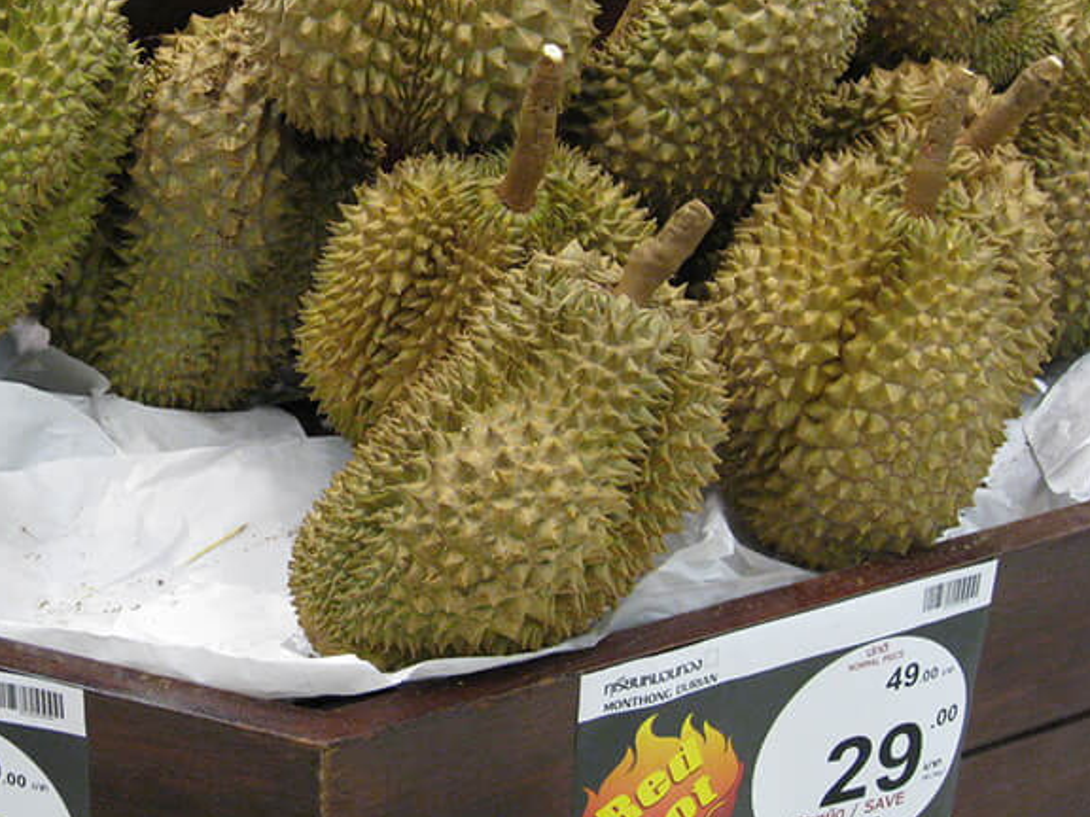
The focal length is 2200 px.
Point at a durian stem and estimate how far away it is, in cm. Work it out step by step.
Position in the image: (534, 133)
Edge pixels: (515, 212), (555, 46)
Size in pixels = sqrt((555 - 515)^2 + (212 - 46)^2) = 171 px
Real size: about 8.8 cm
Distance = focal length * real size / size in pixels = 2200 * 8.8 / 171 = 113.2 cm
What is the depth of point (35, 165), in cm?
125.6
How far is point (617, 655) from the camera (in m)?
1.100
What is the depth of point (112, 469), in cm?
130.9
